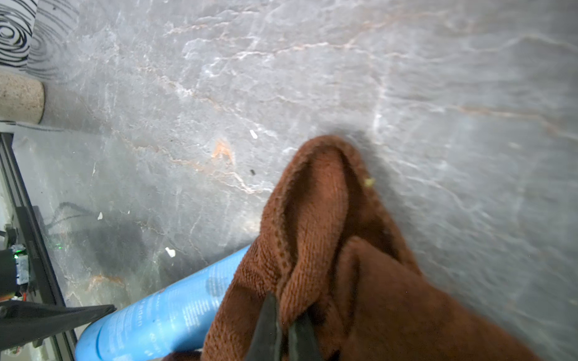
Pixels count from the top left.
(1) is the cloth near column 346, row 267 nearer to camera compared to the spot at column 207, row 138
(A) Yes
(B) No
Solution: A
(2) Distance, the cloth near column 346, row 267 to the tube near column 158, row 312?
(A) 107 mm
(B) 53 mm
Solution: A
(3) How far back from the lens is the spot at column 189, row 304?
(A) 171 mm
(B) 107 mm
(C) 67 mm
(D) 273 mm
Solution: B
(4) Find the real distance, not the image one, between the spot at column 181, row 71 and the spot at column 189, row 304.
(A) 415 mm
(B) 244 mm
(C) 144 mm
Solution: C
